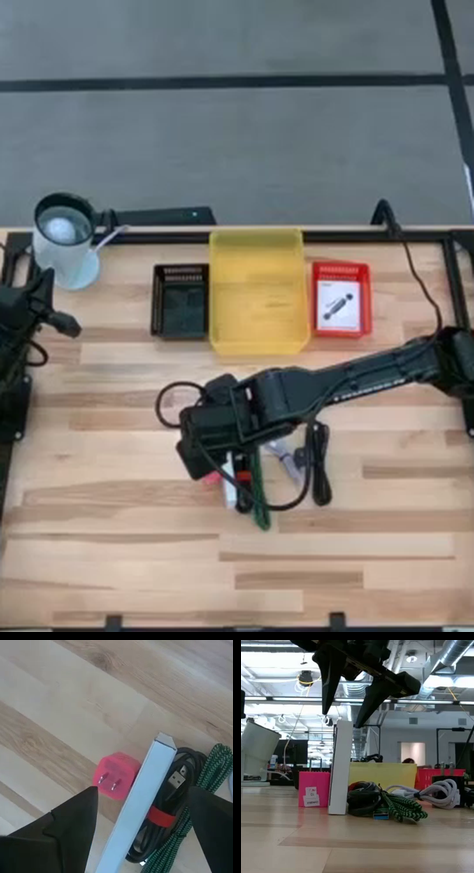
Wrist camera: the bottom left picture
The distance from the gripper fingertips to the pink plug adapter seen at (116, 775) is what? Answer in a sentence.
The straight-line distance between the gripper tips and the pink plug adapter seen at (116, 775) is 0.076m.
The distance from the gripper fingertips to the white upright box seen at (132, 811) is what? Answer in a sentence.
The straight-line distance between the gripper tips and the white upright box seen at (132, 811) is 0.030m.
